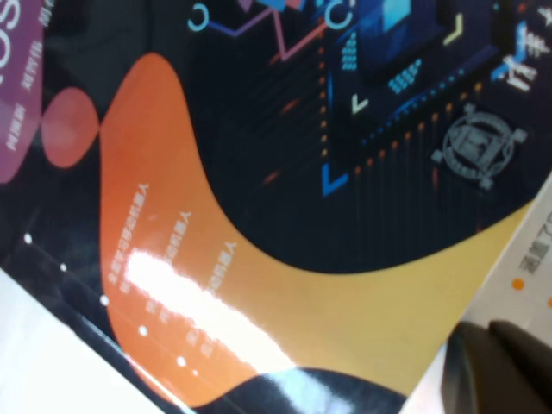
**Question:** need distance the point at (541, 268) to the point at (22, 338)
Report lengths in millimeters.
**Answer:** 255

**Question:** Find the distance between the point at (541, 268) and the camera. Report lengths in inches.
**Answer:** 5.0

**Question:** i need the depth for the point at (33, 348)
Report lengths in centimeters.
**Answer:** 27.6

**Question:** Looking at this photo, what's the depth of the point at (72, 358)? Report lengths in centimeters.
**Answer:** 26.2

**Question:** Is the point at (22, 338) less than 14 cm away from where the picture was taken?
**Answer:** No.

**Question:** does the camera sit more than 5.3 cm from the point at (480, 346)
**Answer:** Yes.

